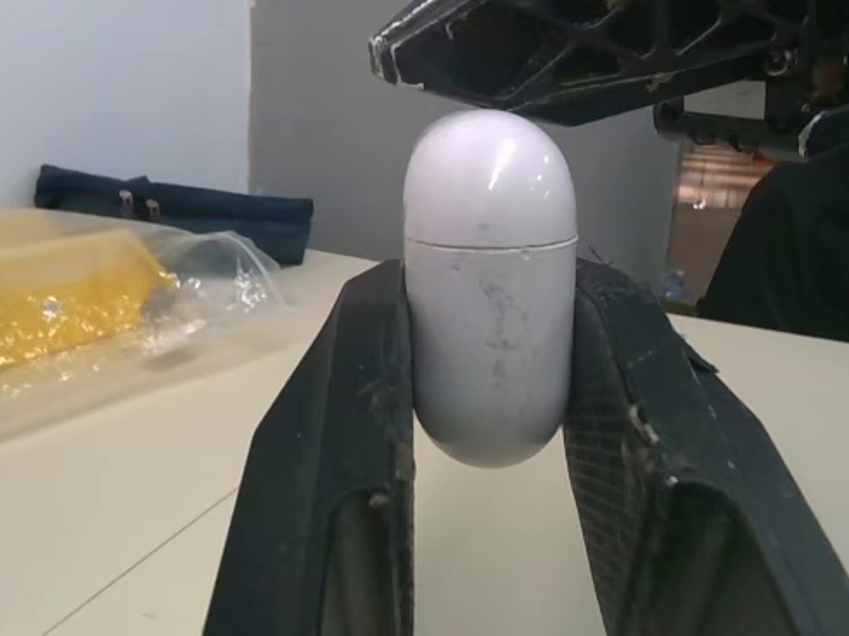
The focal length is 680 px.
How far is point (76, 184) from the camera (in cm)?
58.9
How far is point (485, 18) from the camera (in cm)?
9.7
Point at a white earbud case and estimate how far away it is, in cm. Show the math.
Pixel: (490, 213)
Edge pixels: (490, 111), (490, 465)
Apparent size = 465 - 111 = 354 px
Physical size ≈ 4.2 cm
Depth = focal length * physical size / apparent size = 680 * 4.2 / 354 = 8.1 cm
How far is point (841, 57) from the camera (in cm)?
13.2
